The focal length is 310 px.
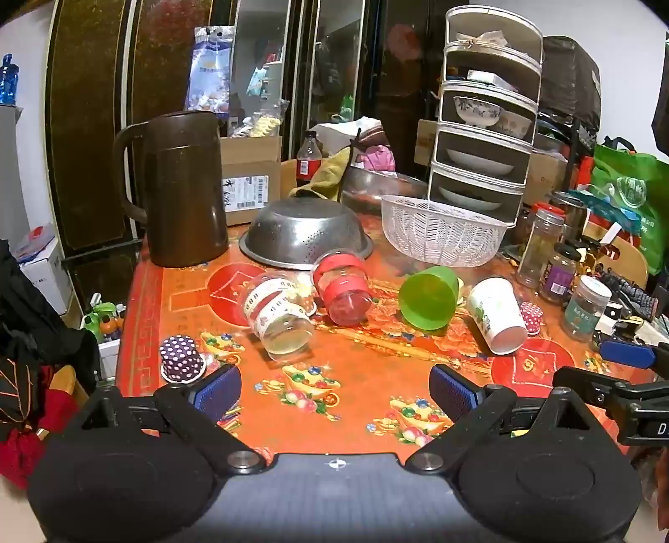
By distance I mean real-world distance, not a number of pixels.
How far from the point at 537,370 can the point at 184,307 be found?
18.61 inches

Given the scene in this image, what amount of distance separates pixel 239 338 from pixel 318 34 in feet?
3.860

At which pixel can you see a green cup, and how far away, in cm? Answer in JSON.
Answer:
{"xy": [429, 298], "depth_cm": 36.8}

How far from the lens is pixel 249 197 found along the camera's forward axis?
2.086ft

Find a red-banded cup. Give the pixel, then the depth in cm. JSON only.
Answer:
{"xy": [344, 294], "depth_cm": 35.6}

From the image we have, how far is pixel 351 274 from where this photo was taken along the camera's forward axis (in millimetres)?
370

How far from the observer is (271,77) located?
2.997 ft

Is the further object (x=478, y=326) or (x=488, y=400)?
(x=478, y=326)

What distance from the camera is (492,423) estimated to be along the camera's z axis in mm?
72

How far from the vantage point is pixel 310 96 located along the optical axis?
101.8 cm

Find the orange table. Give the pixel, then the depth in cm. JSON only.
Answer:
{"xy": [342, 368], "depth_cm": 32.3}

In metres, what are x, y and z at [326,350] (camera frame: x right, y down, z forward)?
(-0.008, 0.061, 0.344)

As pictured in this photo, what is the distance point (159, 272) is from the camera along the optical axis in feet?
1.522

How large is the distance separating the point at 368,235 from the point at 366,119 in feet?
1.005

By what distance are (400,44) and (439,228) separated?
1178mm

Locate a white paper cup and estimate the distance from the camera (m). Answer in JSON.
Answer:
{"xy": [498, 314], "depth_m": 0.333}

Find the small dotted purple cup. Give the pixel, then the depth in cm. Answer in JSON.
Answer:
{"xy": [181, 359], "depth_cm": 26.9}

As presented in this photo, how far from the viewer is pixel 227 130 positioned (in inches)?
34.80

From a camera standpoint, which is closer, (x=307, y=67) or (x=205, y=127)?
(x=205, y=127)

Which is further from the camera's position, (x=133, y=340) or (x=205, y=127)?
(x=205, y=127)

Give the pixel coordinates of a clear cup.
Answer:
(277, 319)

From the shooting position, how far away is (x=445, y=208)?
0.634 metres

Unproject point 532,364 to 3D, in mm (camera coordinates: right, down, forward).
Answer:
(257, 89, 338)
